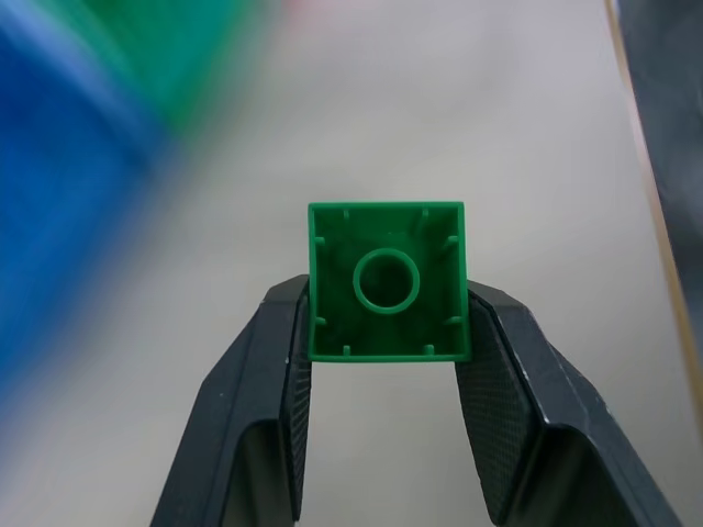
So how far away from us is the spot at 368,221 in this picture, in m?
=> about 0.087 metres
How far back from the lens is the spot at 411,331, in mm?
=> about 86 millimetres
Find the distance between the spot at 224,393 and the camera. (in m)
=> about 0.061 metres
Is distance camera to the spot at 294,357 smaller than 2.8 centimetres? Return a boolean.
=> false
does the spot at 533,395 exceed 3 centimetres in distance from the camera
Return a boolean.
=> true
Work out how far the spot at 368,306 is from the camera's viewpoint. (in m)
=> about 0.083 metres
